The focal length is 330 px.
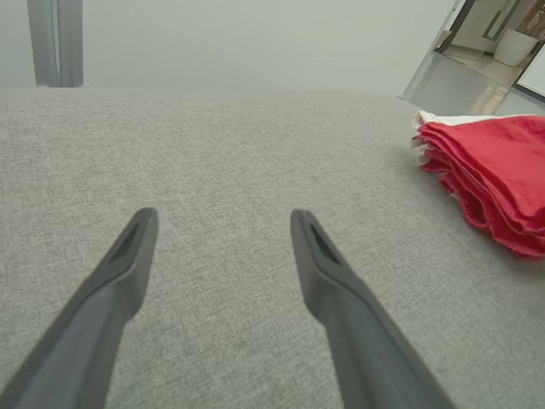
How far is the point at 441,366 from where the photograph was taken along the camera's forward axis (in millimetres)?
171

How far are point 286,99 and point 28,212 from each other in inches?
12.57

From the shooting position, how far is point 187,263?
0.156 meters

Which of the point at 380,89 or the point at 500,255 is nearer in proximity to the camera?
the point at 500,255

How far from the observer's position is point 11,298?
0.370 ft

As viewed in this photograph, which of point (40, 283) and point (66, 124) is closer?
point (40, 283)

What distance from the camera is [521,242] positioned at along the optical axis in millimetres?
260

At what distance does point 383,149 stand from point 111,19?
0.467 m

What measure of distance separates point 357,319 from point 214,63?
2.223 ft

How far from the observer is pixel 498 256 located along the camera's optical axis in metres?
0.266

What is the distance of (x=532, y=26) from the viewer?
13.066 ft

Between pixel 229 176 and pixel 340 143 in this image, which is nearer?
pixel 229 176

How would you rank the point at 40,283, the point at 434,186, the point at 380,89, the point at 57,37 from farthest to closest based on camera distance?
the point at 380,89 → the point at 57,37 → the point at 434,186 → the point at 40,283

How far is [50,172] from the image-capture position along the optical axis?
0.170m

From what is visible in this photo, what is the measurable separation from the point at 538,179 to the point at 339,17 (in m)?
0.637

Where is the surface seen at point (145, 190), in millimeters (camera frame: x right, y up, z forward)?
(-74, 8, 184)

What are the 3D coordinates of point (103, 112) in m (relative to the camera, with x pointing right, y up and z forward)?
(-0.134, 0.075, 0.245)

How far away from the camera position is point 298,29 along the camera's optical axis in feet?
2.384

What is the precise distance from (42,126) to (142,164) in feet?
0.260

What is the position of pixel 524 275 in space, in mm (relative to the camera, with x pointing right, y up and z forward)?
(177, -51, 261)

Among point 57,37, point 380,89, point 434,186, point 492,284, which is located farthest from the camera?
point 380,89

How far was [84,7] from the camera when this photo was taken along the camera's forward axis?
0.463 m

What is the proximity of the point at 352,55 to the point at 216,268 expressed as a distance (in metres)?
0.857
